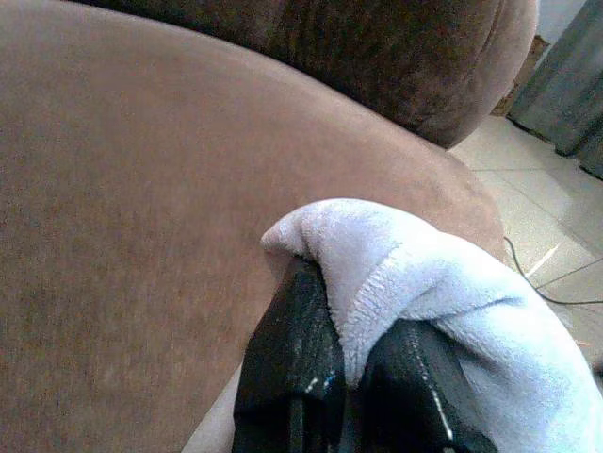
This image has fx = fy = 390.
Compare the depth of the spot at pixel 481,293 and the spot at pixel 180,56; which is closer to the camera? spot at pixel 481,293
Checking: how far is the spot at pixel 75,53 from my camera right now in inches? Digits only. 10.3
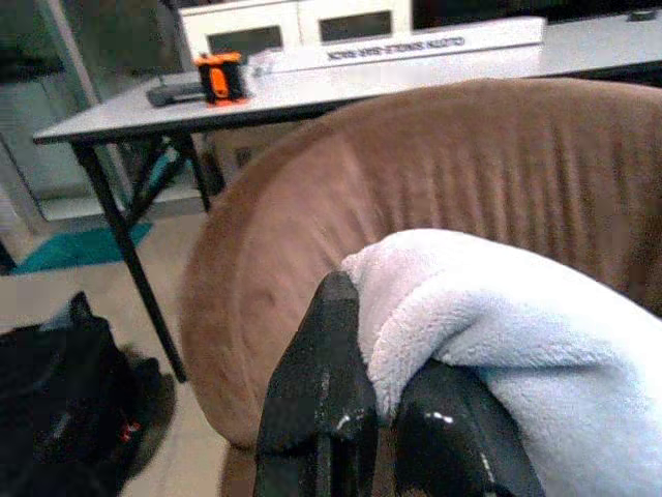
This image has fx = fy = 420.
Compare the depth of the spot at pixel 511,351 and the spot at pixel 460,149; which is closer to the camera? spot at pixel 511,351
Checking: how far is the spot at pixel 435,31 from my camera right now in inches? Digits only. 41.7
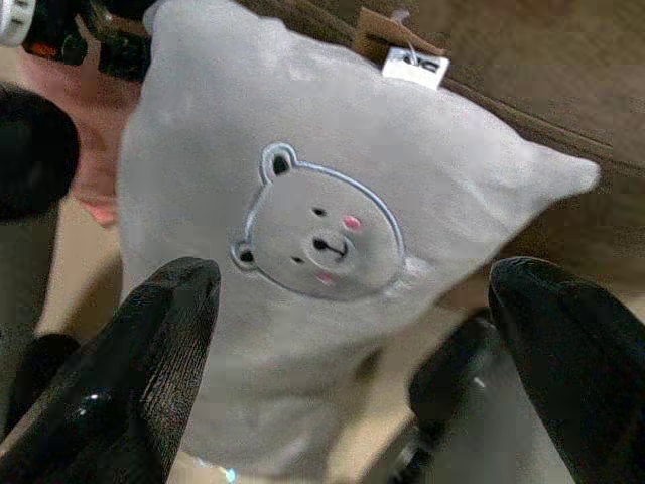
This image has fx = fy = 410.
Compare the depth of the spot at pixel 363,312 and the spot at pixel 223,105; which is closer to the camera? spot at pixel 223,105
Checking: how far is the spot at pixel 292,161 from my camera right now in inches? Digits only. 7.3
